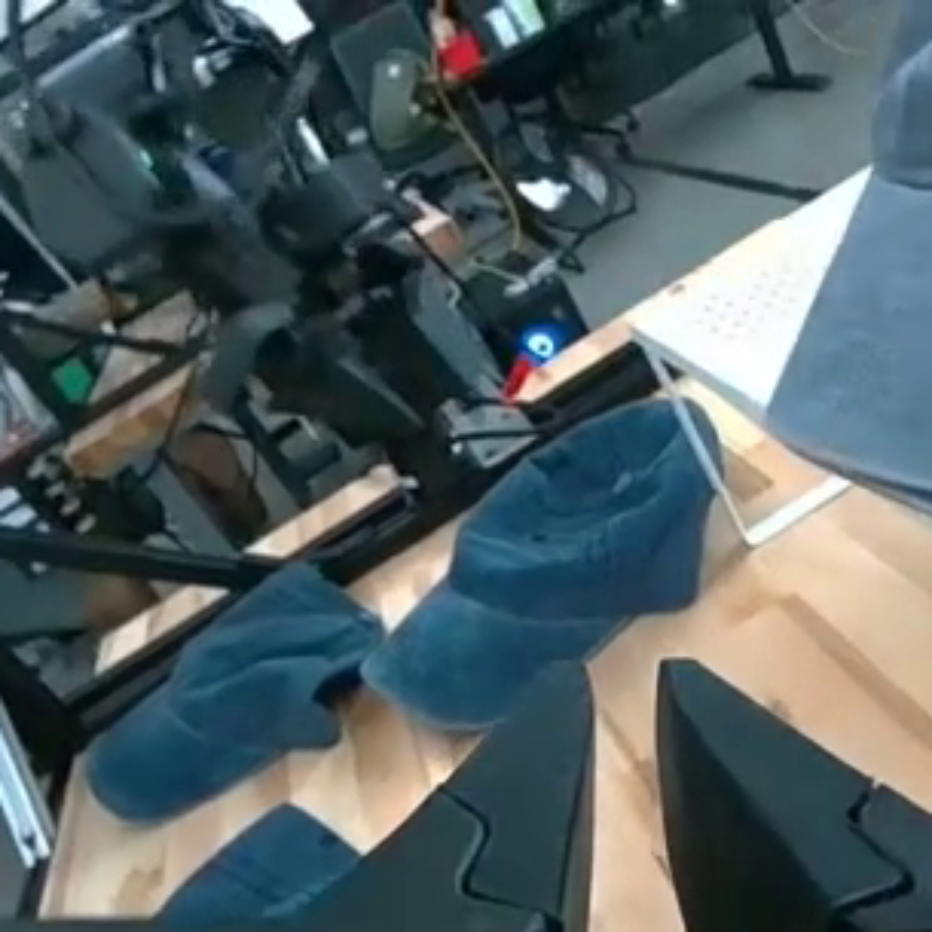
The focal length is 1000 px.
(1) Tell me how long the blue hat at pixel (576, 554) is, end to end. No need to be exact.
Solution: 0.23 meters
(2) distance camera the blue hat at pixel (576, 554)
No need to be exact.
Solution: 0.56 meters
